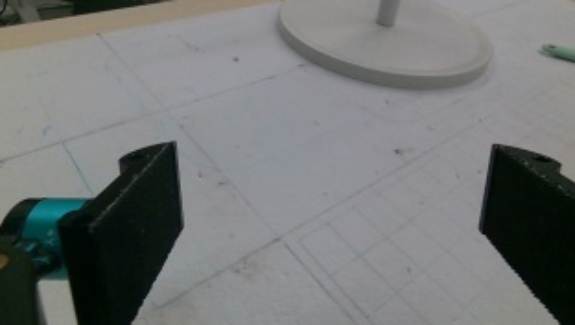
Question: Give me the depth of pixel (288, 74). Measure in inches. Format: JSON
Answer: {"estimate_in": 12.9}

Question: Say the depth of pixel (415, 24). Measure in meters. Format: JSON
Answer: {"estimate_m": 0.402}

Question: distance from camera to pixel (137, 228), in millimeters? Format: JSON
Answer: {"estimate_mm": 80}

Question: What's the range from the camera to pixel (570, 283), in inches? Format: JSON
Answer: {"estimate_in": 3.0}

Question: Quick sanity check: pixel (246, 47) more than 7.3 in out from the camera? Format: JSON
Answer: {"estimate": true}

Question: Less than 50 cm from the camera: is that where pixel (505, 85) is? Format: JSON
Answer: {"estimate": true}

